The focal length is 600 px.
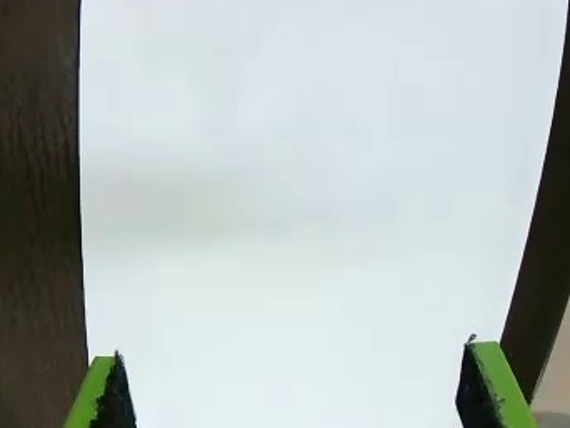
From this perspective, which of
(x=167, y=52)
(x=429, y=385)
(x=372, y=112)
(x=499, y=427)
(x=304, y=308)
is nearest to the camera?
(x=499, y=427)

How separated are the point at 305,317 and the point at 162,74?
0.122 meters

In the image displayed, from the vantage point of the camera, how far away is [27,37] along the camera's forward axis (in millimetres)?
175

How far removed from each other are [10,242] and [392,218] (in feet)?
0.508

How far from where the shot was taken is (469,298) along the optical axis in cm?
29.5

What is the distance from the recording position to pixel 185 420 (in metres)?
0.256

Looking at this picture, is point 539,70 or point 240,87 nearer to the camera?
point 240,87

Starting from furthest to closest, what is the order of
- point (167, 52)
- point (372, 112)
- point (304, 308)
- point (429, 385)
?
point (429, 385), point (304, 308), point (372, 112), point (167, 52)

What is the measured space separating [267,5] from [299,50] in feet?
0.068

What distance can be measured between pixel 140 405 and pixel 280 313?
7.2 centimetres

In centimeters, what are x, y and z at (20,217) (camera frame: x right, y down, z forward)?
(-9.1, 0.2, 19.6)

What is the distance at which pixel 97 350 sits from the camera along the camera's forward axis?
0.744ft

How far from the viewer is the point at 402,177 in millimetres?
251

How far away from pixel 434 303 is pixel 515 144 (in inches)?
3.40

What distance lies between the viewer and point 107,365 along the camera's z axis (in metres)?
0.133

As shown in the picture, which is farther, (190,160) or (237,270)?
(237,270)

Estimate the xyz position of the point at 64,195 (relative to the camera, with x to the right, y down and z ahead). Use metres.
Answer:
(-0.076, -0.006, 0.199)

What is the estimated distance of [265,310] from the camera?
9.84 inches

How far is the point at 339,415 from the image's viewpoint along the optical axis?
292mm

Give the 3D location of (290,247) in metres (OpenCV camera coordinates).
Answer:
(0.002, 0.013, 0.243)

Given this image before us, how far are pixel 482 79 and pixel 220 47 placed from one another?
11.8cm

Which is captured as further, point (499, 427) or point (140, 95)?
point (140, 95)

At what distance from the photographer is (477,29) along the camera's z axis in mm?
239
